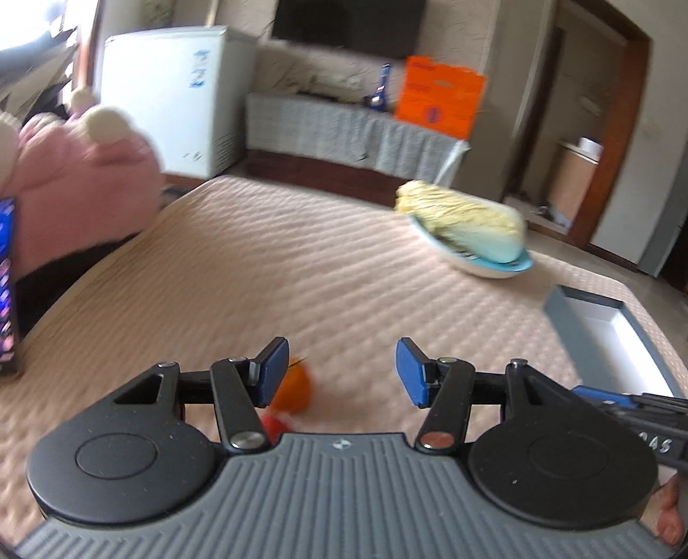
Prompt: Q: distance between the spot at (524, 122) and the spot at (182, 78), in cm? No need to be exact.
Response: roughly 213 centimetres

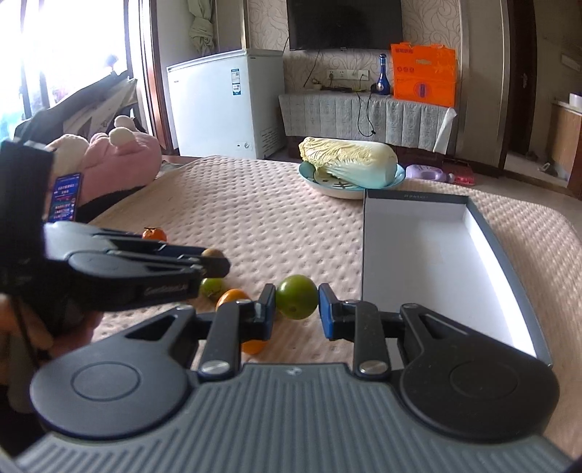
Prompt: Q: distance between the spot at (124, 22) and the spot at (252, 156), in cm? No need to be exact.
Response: roughly 177 centimetres

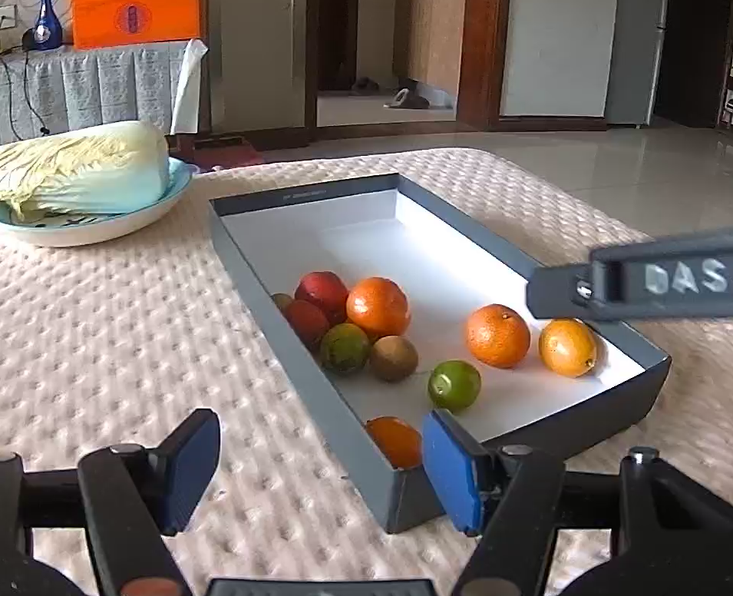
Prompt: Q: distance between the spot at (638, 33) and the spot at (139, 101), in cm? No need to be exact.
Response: roughly 287 centimetres

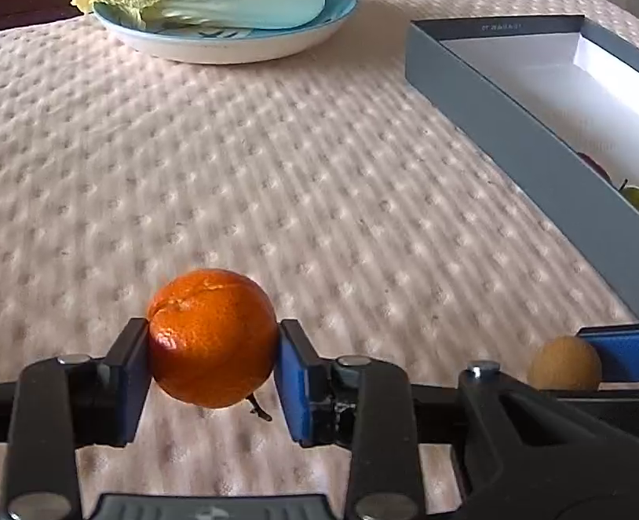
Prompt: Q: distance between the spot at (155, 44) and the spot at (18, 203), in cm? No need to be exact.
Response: roughly 15 centimetres

